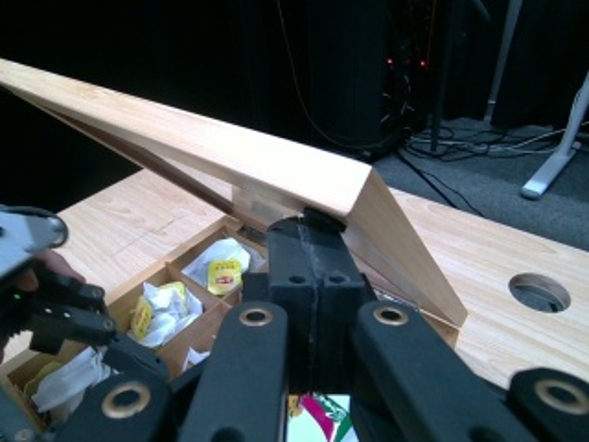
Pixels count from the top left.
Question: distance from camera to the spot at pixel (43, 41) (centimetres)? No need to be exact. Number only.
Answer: 94

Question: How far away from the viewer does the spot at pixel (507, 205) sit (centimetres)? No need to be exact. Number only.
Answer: 162

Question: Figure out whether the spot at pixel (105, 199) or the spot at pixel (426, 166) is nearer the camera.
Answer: spot at pixel (105, 199)

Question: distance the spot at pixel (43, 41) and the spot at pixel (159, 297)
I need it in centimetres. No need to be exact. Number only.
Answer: 95

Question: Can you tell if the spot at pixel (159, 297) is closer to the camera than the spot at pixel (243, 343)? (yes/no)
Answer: No.

